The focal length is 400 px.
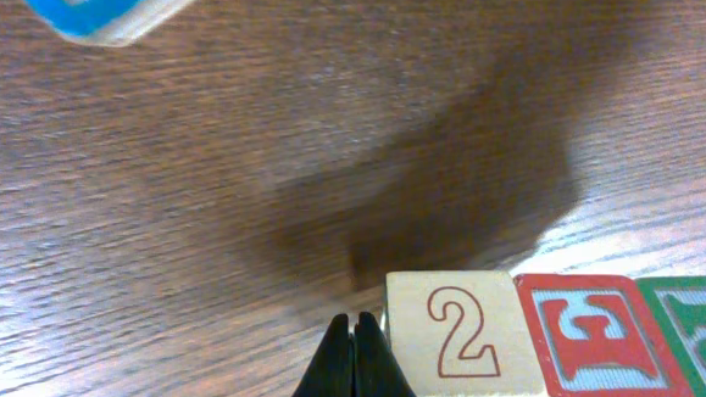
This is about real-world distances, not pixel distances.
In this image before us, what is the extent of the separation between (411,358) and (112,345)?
0.223 ft

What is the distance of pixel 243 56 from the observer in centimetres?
8.1

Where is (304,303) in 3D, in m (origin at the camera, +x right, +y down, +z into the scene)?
(-0.013, 0.028, 0.106)

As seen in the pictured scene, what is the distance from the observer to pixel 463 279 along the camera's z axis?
9.6 centimetres

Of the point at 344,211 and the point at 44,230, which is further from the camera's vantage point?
the point at 344,211

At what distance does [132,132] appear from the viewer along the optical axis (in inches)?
3.10

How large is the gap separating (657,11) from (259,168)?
0.126 metres

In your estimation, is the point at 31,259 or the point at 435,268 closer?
the point at 31,259

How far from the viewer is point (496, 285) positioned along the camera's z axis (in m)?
0.095

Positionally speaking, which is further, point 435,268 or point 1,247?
point 435,268

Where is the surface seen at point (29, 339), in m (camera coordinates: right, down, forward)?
(-0.069, 0.030, 0.085)

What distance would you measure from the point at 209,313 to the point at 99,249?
0.029 meters

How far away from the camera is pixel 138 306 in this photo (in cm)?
9.1

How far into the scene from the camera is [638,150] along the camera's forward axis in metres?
0.132

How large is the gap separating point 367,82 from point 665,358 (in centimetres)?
8.9

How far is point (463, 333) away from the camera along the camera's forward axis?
0.284 ft

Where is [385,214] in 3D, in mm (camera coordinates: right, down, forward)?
(9, 4, 106)

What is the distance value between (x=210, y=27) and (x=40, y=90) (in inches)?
1.28

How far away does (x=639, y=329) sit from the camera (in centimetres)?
8.9

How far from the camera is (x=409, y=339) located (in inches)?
3.38
